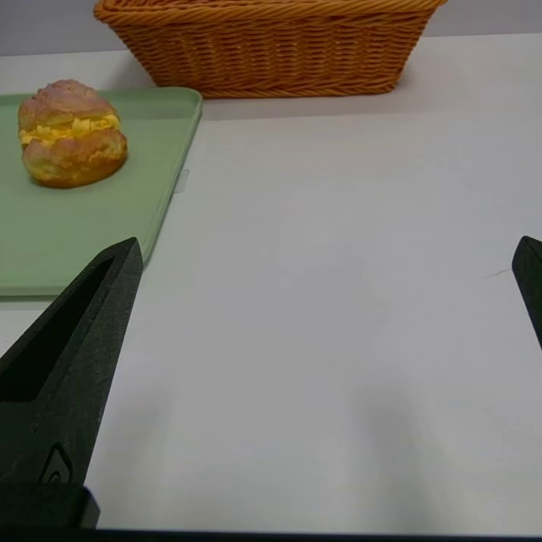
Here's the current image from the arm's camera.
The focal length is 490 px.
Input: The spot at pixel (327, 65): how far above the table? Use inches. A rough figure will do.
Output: About 1 in
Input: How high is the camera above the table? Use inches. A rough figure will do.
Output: About 7 in
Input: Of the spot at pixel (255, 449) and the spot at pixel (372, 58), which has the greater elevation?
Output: The spot at pixel (372, 58)
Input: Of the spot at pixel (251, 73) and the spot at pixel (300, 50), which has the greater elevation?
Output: The spot at pixel (300, 50)
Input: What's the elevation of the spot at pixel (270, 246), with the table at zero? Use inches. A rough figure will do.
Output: About 0 in
